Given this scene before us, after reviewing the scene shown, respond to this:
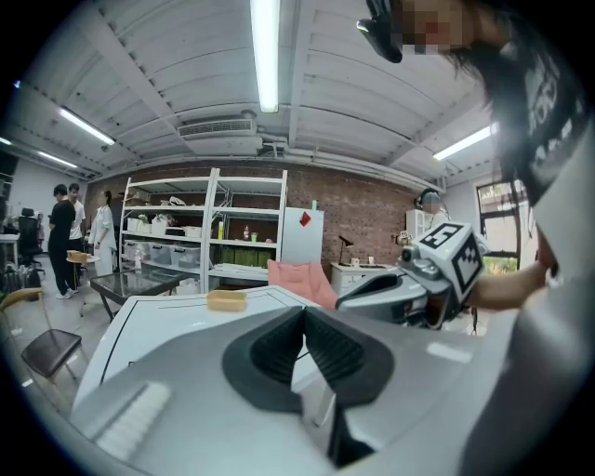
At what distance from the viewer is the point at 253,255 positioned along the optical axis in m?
2.02

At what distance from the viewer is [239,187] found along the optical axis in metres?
2.11

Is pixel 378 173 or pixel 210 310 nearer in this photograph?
pixel 210 310

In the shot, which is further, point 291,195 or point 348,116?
point 291,195

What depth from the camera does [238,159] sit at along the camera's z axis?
231.6cm

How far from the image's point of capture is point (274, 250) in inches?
83.83

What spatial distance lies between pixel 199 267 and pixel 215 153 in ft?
6.93

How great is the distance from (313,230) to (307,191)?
3.297 feet

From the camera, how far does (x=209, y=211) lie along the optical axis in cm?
171.5

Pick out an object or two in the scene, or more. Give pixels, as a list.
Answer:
- shallow tan container [228,300]

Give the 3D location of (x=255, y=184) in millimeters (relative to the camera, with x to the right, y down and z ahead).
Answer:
(-657, -774, 1949)

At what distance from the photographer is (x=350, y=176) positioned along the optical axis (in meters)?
2.67

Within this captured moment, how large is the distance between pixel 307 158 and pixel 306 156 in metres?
0.04

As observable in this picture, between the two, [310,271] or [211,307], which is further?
[310,271]

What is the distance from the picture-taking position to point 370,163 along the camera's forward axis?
2252 millimetres

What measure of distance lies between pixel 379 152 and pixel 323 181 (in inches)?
53.11

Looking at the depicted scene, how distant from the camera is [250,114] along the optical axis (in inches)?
52.31

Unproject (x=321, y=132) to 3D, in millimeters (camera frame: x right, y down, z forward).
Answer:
(375, -1824, 2101)
